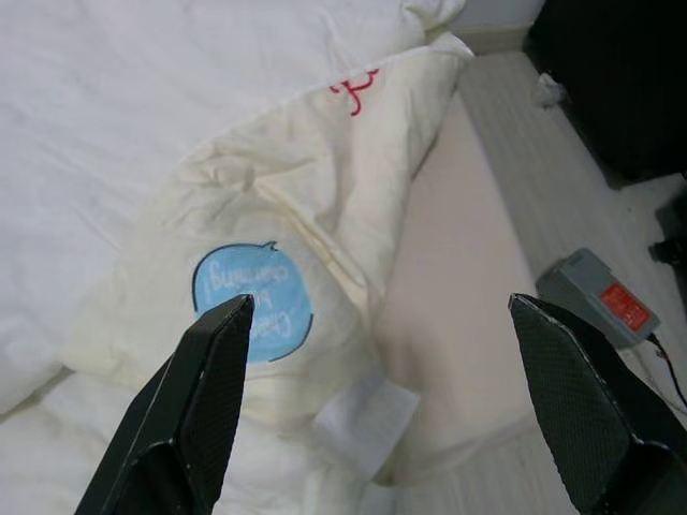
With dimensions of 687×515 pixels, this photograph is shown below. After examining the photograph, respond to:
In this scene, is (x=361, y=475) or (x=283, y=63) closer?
(x=361, y=475)

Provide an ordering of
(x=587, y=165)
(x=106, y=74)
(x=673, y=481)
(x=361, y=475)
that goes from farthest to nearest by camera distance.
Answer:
(x=587, y=165) > (x=106, y=74) > (x=361, y=475) > (x=673, y=481)

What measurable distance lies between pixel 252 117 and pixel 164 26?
0.656 ft

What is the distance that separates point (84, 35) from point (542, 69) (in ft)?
3.352

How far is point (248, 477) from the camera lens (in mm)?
310

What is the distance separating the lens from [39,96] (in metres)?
0.417

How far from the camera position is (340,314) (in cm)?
34.0

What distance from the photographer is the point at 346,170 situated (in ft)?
1.335

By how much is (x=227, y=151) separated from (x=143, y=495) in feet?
1.075

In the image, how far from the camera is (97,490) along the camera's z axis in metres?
0.061

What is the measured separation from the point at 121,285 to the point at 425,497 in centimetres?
66.1

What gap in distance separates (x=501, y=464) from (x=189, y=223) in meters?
0.730

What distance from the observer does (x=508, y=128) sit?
1.048 meters

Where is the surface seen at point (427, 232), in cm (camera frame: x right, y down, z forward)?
(8.7, -1.9, 44.0)

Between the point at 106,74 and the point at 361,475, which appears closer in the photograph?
the point at 361,475

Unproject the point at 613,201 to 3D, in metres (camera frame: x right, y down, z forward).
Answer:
(0.622, -0.115, 0.987)

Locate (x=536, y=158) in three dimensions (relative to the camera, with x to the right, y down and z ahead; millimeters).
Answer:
(458, -220, 1018)

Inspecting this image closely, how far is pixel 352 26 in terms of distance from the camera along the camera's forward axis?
1.593 feet

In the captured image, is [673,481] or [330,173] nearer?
[673,481]

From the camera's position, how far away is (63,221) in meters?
0.350

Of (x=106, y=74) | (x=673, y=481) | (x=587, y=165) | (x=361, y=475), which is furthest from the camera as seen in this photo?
(x=587, y=165)

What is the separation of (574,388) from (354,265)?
318 mm

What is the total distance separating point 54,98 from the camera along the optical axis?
1.375 ft
